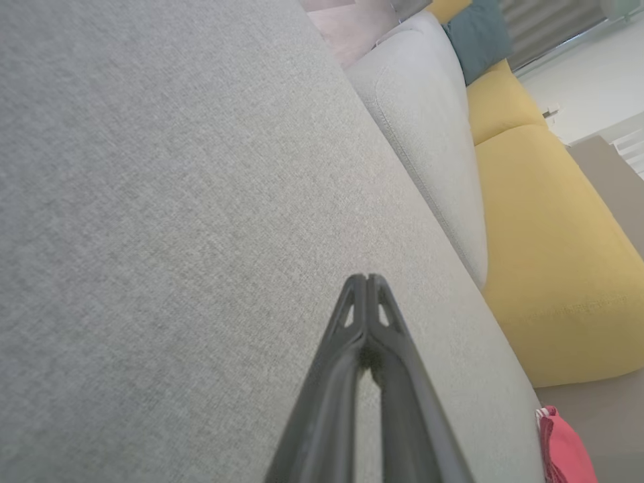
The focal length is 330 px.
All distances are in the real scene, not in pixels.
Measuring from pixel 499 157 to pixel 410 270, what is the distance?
1.266 meters

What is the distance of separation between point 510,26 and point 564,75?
37.22 inches

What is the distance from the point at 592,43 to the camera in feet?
7.904

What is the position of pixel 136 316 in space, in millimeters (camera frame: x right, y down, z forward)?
(-71, 29, 133)

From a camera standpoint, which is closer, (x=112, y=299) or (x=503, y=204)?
(x=112, y=299)

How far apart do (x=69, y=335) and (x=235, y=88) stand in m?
0.165

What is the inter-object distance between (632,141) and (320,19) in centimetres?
168.7

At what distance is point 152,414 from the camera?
0.127 meters

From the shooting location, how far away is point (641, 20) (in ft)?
7.163

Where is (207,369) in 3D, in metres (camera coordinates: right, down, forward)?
(-0.049, 0.056, 0.145)

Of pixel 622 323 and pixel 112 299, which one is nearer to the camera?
pixel 112 299

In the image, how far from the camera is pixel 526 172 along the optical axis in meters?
1.117

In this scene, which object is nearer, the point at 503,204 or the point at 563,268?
the point at 563,268

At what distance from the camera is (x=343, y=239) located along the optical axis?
240mm

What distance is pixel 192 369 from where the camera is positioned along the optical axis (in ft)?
0.463

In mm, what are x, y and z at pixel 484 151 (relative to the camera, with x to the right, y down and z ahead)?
(750, -422, 1452)

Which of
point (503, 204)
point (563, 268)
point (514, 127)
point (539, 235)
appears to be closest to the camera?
point (563, 268)

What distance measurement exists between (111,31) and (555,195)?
111.4 cm

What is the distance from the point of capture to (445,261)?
1.300 ft

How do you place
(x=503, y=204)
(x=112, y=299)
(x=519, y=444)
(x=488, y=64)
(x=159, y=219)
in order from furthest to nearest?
1. (x=488, y=64)
2. (x=503, y=204)
3. (x=519, y=444)
4. (x=159, y=219)
5. (x=112, y=299)

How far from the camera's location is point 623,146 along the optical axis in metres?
1.530

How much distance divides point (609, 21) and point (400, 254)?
3666mm

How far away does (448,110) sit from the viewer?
941 millimetres
